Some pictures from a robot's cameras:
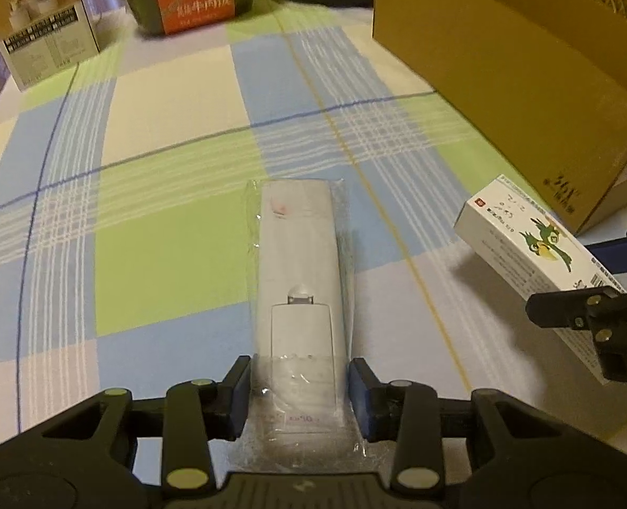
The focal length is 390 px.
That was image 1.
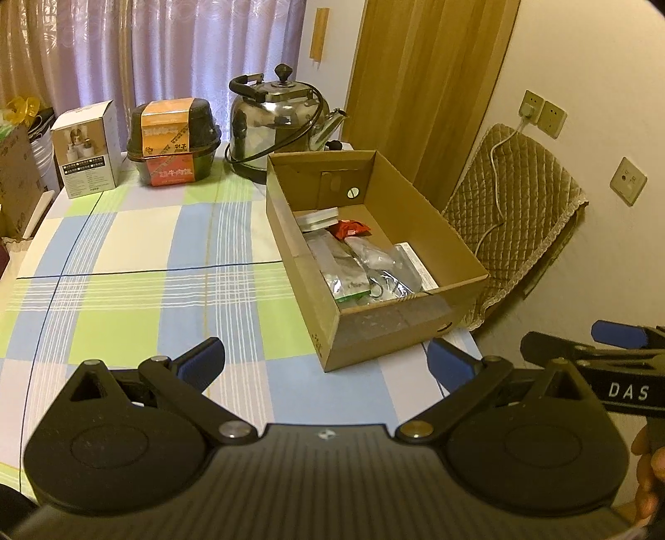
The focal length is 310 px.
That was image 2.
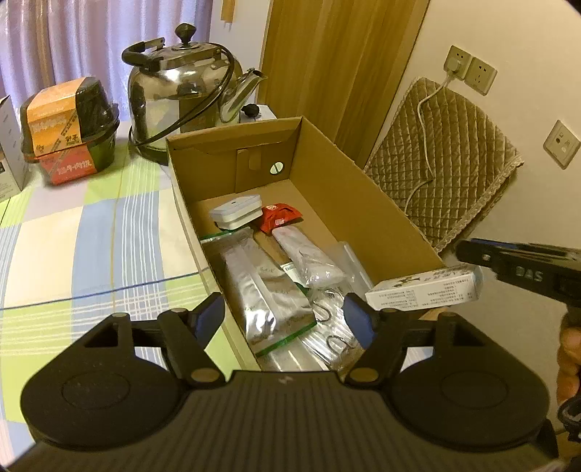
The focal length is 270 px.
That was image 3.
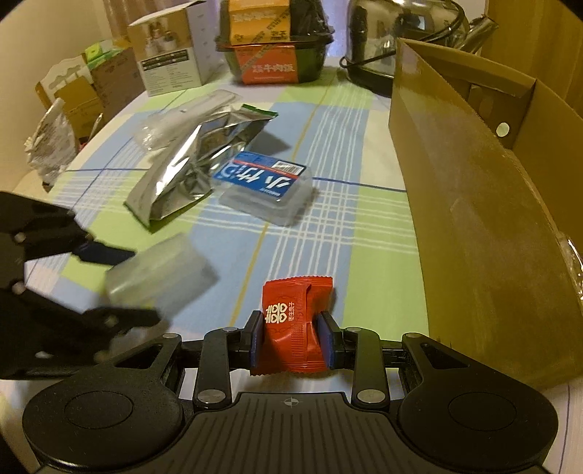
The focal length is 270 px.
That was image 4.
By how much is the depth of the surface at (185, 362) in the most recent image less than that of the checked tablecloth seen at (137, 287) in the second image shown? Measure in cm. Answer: 32.8 centimetres
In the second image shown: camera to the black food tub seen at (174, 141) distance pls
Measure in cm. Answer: 51.4 centimetres
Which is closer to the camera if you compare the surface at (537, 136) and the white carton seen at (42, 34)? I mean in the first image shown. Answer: the surface at (537, 136)
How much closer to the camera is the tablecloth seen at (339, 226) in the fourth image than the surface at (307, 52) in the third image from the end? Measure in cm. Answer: 84.4 centimetres
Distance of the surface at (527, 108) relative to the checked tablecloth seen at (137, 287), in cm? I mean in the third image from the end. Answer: 104.8 centimetres
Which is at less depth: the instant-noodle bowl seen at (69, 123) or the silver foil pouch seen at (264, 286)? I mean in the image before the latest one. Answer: the silver foil pouch
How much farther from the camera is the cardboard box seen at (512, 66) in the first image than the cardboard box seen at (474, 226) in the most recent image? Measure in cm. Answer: 14.4 centimetres
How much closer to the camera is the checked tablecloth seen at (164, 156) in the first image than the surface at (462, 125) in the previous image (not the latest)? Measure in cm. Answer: 24.2 centimetres
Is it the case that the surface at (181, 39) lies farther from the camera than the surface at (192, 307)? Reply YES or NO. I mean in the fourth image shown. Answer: YES
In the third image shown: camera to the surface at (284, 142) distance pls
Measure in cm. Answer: 40.8 centimetres
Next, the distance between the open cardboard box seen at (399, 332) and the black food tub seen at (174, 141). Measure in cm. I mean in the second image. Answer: 52.2 centimetres
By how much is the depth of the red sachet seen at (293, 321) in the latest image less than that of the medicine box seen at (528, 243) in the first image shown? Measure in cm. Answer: 4.0 centimetres
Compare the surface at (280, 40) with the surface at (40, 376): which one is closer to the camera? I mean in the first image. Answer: the surface at (40, 376)
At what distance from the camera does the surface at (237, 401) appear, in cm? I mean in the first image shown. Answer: 11.0 centimetres
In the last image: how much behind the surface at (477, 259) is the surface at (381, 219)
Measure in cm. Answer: 12.2 centimetres
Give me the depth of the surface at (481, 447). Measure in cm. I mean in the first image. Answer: 7.4 centimetres
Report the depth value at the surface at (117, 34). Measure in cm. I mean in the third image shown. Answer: 86.3 centimetres
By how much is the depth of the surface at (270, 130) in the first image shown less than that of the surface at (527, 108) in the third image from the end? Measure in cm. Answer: 34.9 centimetres
